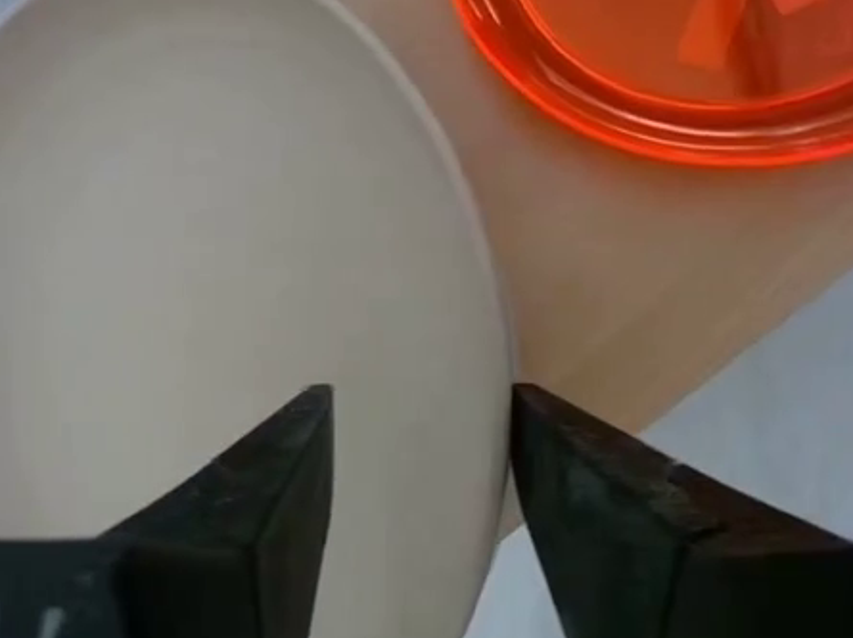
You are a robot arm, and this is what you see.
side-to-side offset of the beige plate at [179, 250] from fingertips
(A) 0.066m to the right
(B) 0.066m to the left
B
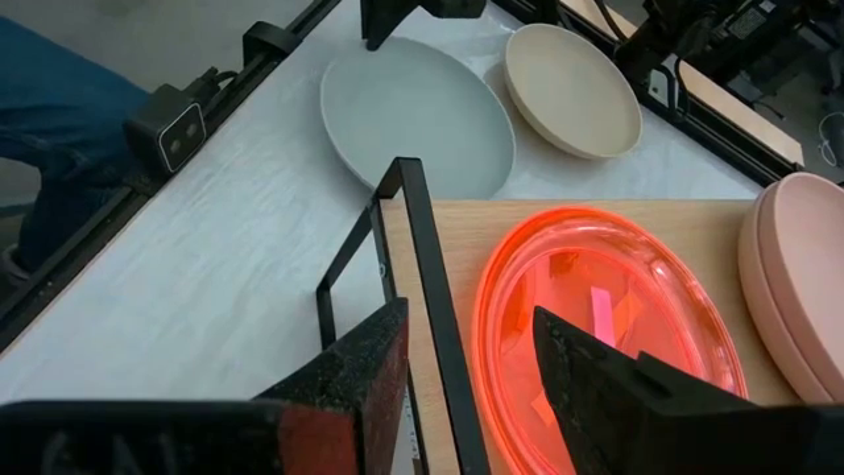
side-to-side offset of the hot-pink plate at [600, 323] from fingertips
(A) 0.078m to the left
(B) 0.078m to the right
B
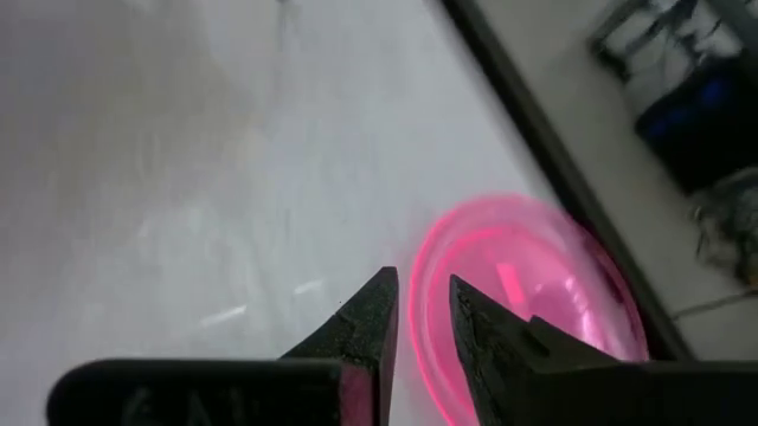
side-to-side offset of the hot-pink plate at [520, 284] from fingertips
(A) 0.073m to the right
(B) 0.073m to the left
A
